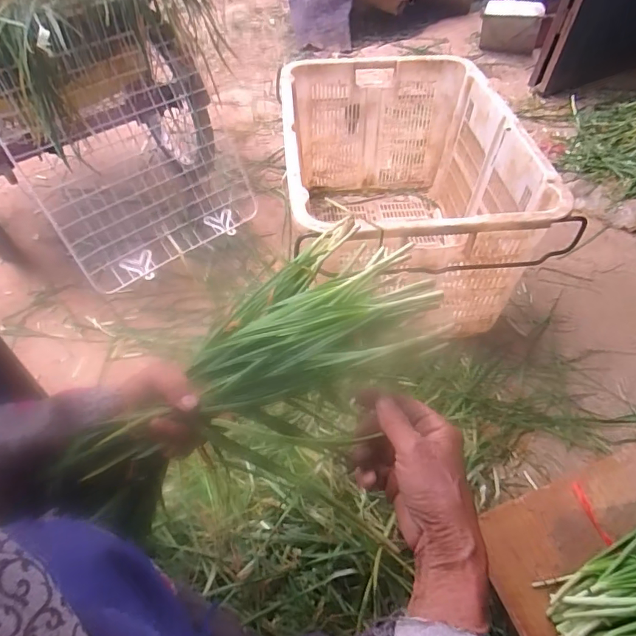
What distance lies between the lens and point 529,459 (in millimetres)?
895

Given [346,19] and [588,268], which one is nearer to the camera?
[588,268]

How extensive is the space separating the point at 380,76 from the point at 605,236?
78.8cm

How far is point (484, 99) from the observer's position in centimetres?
114.4

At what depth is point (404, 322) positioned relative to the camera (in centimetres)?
101.8

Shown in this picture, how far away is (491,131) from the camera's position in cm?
108.6

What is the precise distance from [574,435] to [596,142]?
1.218 meters

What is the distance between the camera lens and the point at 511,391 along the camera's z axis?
100.0cm

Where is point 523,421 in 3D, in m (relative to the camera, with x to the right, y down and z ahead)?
(0.414, 0.209, 0.949)

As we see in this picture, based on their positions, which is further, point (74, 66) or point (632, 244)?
point (632, 244)

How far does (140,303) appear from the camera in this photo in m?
1.190

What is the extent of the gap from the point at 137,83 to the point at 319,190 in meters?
0.602

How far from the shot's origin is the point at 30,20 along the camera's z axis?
0.811 metres

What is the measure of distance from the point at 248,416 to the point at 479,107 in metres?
1.064

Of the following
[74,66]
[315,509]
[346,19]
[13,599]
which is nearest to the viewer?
[13,599]

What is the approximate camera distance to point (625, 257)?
4.290ft

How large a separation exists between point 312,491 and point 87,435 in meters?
0.408

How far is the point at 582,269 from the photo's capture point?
1273 millimetres

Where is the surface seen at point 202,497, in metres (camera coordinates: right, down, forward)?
(-0.182, 0.283, 0.744)

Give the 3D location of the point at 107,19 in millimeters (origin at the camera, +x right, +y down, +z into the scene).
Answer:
(-420, -596, 941)

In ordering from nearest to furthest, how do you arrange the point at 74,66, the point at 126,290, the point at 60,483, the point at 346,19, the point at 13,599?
the point at 13,599 < the point at 60,483 < the point at 74,66 < the point at 126,290 < the point at 346,19

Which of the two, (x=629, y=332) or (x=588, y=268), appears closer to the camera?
(x=629, y=332)

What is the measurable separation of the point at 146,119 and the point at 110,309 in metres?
0.460
